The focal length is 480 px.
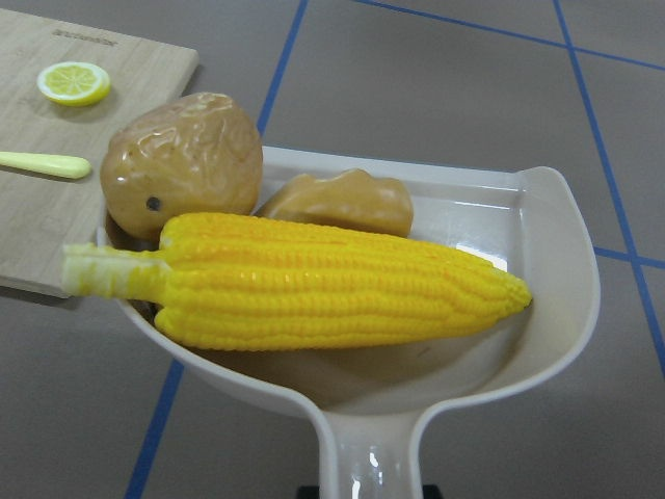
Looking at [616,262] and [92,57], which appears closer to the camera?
[616,262]

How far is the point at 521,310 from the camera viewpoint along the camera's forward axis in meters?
0.243

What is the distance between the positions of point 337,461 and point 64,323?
0.303 meters

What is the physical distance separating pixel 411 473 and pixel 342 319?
76 mm

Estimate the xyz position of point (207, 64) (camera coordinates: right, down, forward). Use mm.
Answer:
(-147, -219, 564)

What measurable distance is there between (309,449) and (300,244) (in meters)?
0.193

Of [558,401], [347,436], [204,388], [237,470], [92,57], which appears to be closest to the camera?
[347,436]

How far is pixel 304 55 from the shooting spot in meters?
0.604

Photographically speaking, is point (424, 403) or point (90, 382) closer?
point (424, 403)

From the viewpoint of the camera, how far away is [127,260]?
171mm

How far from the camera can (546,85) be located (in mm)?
641

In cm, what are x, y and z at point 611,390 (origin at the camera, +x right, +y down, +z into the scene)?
(22.6, 11.2, 39.2)

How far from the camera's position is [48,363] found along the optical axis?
1.117 ft

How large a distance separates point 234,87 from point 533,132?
1.165 ft

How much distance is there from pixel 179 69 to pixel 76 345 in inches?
12.71

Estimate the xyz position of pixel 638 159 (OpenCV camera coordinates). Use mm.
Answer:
(366, -111, 577)

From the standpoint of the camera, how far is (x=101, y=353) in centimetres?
35.0

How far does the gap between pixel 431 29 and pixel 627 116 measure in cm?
28.6

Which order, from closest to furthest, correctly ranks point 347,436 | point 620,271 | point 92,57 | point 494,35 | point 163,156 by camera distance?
point 347,436, point 163,156, point 620,271, point 92,57, point 494,35

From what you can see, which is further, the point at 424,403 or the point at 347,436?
the point at 424,403

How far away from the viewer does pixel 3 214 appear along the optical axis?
390 millimetres

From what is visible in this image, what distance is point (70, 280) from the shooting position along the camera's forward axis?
0.163 metres

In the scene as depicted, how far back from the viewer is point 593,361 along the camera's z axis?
0.406 meters
